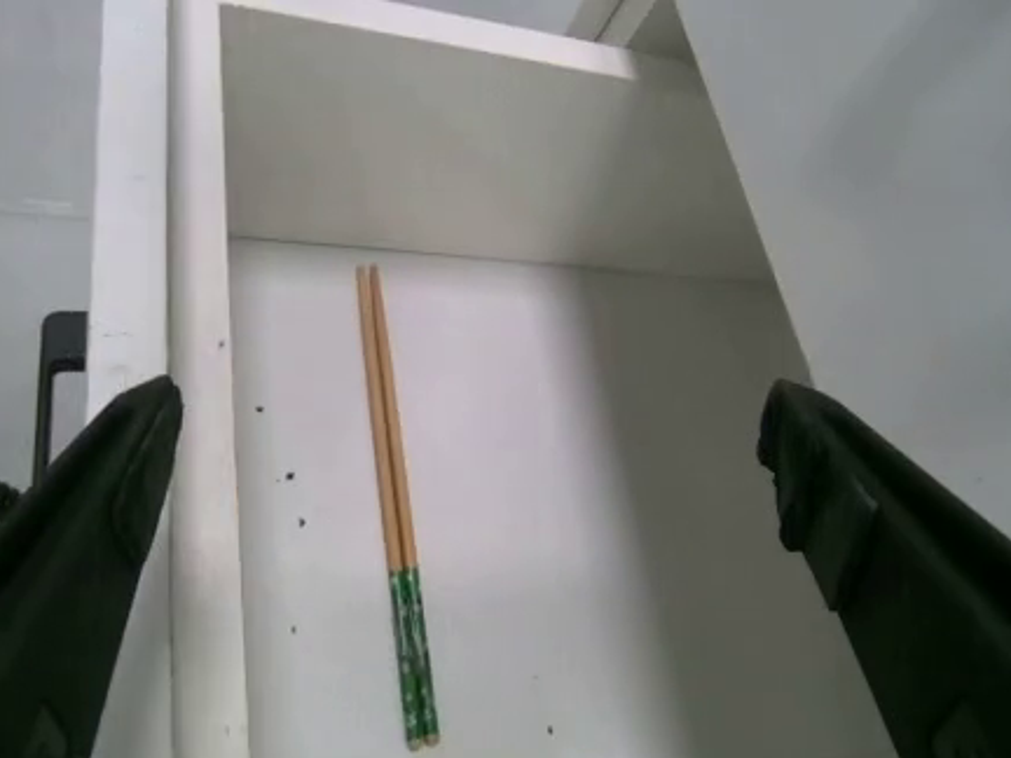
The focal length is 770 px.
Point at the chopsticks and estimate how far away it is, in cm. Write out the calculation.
Location: (389, 490)
Edge pixels: (364, 268), (423, 746)
Apparent span = √((423 - 364)² + (746 - 268)²) = 482 px
True span ≈ 23.2 cm
Distance = focal length × true span / apparent span = 770 × 23.2 / 482 = 37.1 cm
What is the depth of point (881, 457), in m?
0.096
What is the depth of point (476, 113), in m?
0.335
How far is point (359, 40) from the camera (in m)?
0.295
